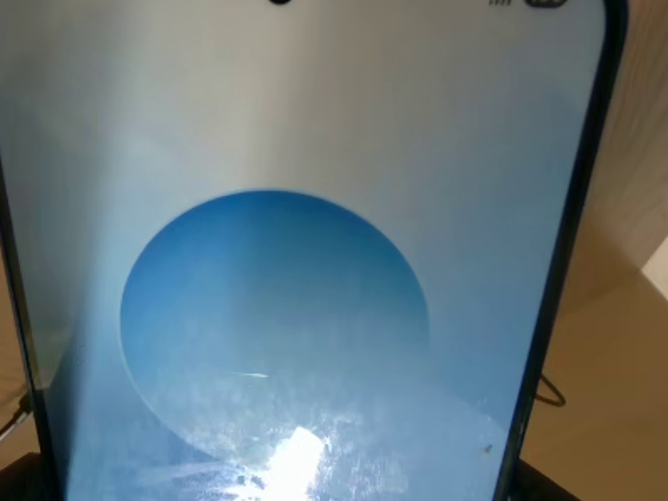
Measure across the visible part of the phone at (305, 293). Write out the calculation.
Physical size ≈ 7.6 cm
Opposite edges: (12, 293), (558, 293)
Apparent size = 558 - 12 = 546 px
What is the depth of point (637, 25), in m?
0.248
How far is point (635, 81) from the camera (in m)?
0.296
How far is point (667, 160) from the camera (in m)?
0.441
